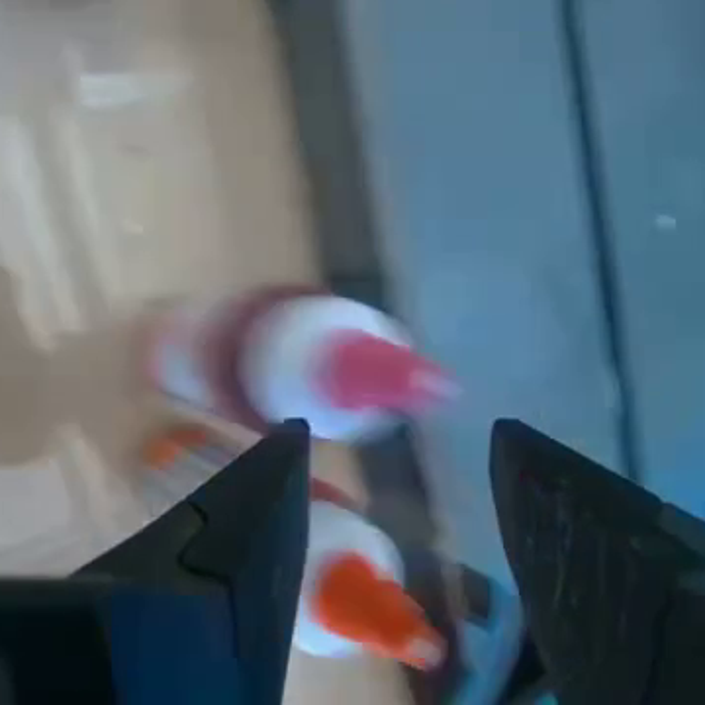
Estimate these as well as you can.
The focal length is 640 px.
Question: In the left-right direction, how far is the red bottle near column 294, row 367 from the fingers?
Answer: left by 1.8 centimetres

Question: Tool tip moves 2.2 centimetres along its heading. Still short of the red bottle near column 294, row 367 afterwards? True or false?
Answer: true

